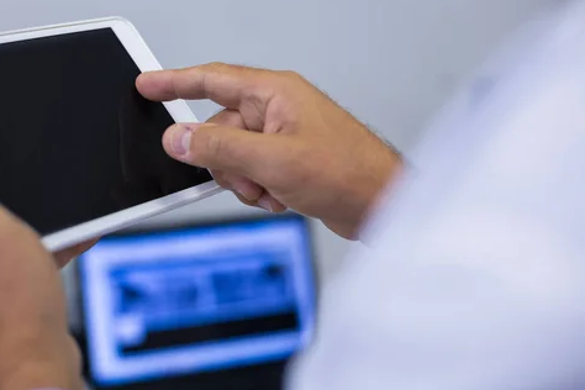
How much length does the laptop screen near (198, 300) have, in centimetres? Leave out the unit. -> 25.8
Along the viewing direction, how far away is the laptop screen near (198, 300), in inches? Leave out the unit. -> 49.4
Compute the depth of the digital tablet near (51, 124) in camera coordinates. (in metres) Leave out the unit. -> 0.804
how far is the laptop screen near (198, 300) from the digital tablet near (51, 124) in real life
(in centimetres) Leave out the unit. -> 49.7
